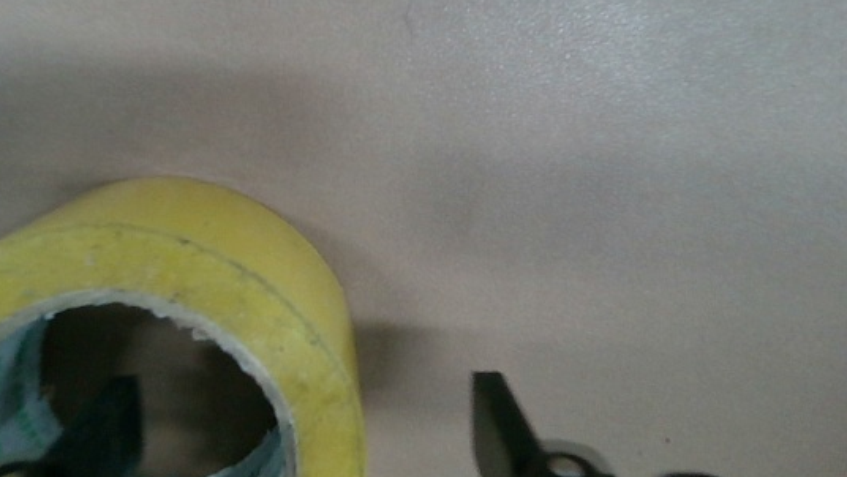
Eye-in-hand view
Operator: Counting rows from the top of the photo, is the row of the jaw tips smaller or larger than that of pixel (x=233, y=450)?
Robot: smaller
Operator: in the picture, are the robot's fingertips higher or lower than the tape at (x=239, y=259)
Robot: lower
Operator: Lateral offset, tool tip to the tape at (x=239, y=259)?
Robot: 1.1 cm left
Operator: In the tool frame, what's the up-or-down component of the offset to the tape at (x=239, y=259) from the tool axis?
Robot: 4.6 cm up
